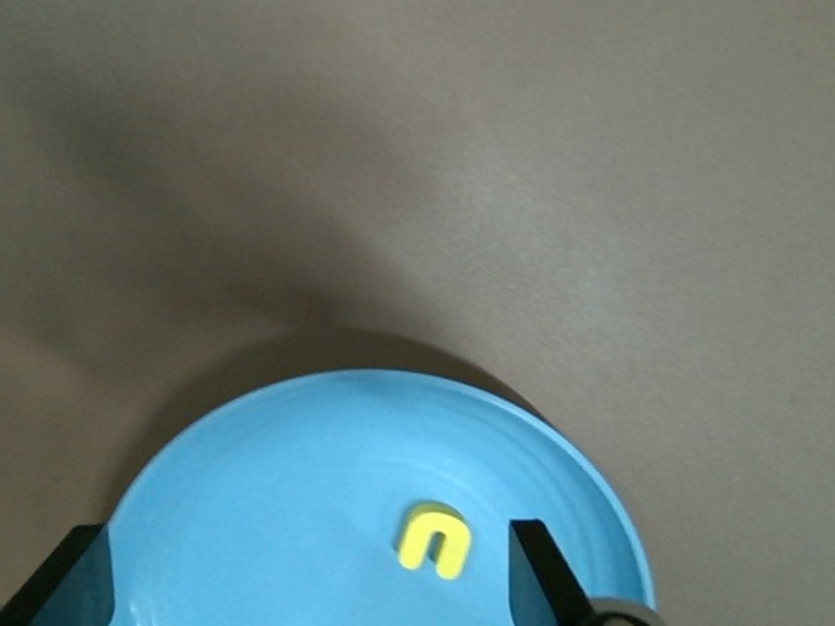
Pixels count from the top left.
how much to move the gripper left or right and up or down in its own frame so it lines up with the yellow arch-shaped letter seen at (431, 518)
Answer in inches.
1.5 to the right / 1.3 down

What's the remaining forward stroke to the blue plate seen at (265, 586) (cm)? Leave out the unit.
8.0

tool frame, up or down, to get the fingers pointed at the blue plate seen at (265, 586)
down

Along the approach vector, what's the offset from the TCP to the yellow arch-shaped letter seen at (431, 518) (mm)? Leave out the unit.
73

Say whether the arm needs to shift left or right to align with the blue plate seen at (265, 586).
left

